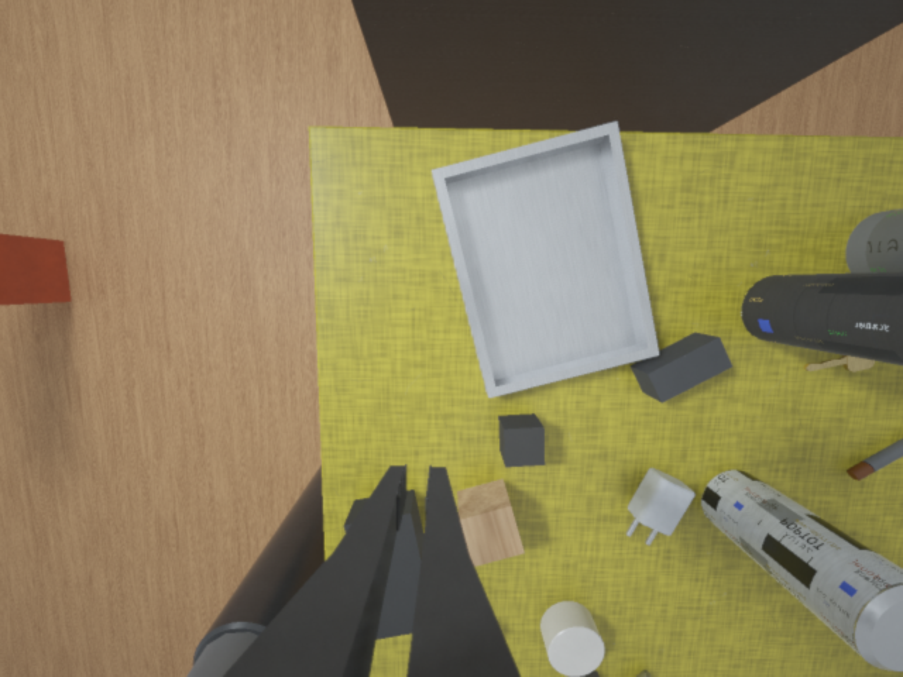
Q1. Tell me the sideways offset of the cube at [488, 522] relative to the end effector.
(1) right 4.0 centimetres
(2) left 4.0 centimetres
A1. 1

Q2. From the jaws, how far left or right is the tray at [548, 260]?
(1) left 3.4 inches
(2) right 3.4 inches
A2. 2

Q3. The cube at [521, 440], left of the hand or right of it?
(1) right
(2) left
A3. 1

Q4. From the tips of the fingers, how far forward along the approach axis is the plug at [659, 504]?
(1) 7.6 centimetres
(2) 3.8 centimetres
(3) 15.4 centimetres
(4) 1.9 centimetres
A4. 3

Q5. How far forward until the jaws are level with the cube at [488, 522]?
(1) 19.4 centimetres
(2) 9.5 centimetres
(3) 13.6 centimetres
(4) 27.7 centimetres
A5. 3

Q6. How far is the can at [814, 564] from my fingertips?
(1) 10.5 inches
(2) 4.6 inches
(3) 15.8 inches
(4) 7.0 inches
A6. 1

